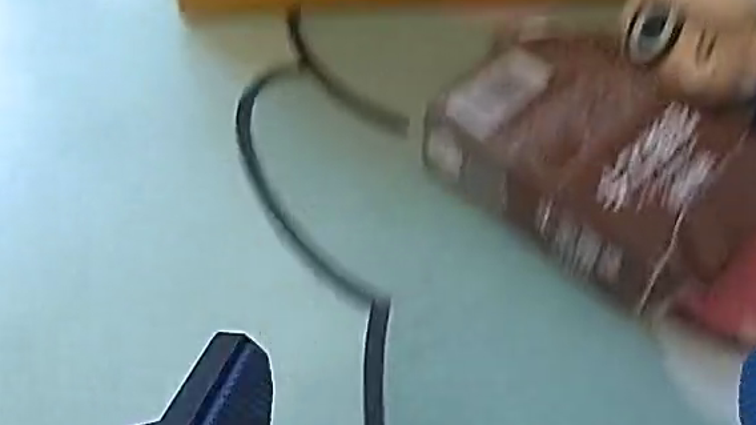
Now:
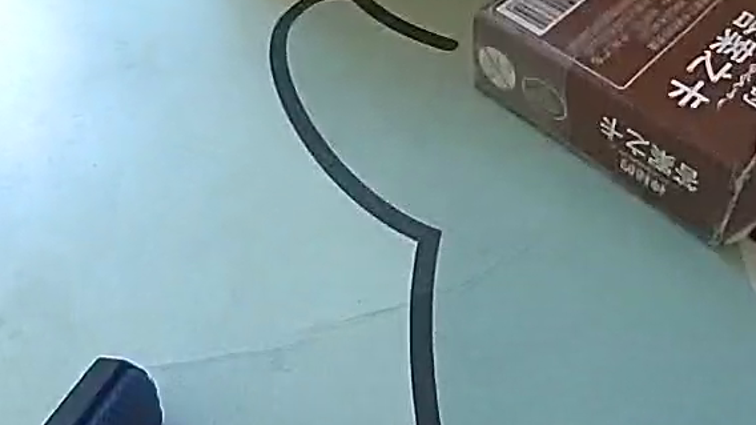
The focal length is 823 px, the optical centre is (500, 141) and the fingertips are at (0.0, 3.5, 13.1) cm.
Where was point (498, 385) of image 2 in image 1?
out of view
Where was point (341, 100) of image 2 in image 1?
[303, 175]
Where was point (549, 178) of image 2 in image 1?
[487, 256]
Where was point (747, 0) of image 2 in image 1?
[671, 101]
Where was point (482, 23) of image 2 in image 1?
[432, 113]
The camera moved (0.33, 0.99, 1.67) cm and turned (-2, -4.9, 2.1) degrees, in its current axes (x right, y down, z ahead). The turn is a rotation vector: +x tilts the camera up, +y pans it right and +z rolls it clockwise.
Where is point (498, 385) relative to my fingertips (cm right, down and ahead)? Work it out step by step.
In image 1: out of view, so can't triangulate
Depth ≈ 11.8 cm
Right of the camera = (x - centre x) * depth / focal length = (498 - 500) * 11.8 / 823 = 0.0 cm
Down from the camera = (y - centre y) * depth / focal length = (385 - 141) * 11.8 / 823 = 3.5 cm
Offset = (right, down, depth) - fingertips = (0.0, 3.5, 11.8) - (0.0, 3.5, 13.1) = (0.0, 0.0, -1.3) cm
Between the fingers? yes
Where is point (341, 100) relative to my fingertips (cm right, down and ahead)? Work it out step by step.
In image 1: (303, 175)
Lens distortion: small
With the camera's turn undone = (303, 175) rotated by (2, 4.9, -2.1) degrees = (377, 152)
Parallax in y = 152 - 100 = 52 px
Pixels from centre = 152 - 141 = 11 px
Depth = (focal length * move down - pixels from centre * move ahead) / parallax = (823 * 0.99 - 11 * 1.67) / 52 = (814.77 - 18.37) / 52 = 796.4 / 52 = 15.3 cm
Right of the camera = (x - centre x) * depth / focal length = (341 - 500) * 15.3 / 823 = -3.0 cm
Down from the camera = (y - centre y) * depth / focal length = (100 - 141) * 15.3 / 823 = -0.8 cm
Offset = (right, down, depth) - fingertips = (-3.0, -0.8, 15.3) - (0.0, 3.5, 13.1) = (-3.0, -4.3, 2.2) cm
Between the fingers? no
